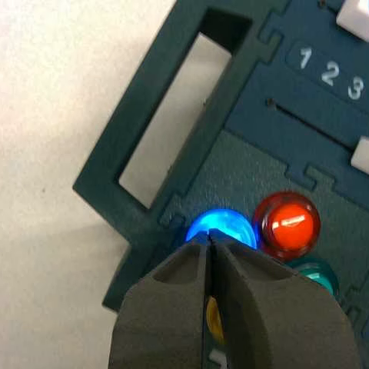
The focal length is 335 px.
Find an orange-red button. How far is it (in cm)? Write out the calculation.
Position in the image: (286, 223)
Endpoints: (279, 191), (297, 258)
Apparent size = √((297 - 279)² + (258 - 191)²) = 69 px
Actual size ≈ 3.2 cm
Depth = focal length × actual size / apparent size = 335 × 3.2 / 69 = 15.5 cm
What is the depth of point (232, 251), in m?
0.111
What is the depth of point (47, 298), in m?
0.232
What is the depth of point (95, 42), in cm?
23.4
